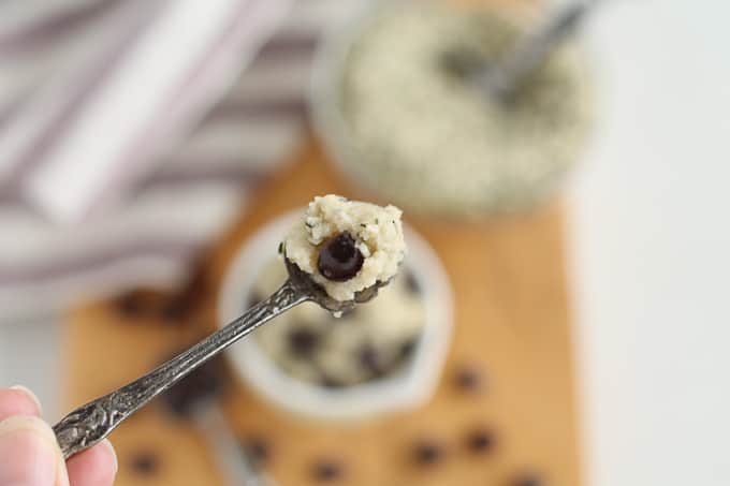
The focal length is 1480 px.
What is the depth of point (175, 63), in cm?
50.7
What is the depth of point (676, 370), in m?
0.586
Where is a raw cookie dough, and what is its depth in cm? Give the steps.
Location: (345, 335)
Edges: (254, 335), (420, 333)
Apparent size = √((420 − 254)² + (335 − 333)²) = 166 px
Real size ≈ 5.8 cm
Depth = focal length × real size / apparent size = 1480 × 5.8 / 166 = 51.7 cm
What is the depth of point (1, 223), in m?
0.532
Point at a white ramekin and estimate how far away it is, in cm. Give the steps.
Location: (351, 396)
Edges: (218, 314), (443, 359)
Apparent size = √((443 − 218)² + (359 − 314)²) = 229 px
Real size ≈ 8.0 cm
Depth = focal length × real size / apparent size = 1480 × 8.0 / 229 = 51.7 cm
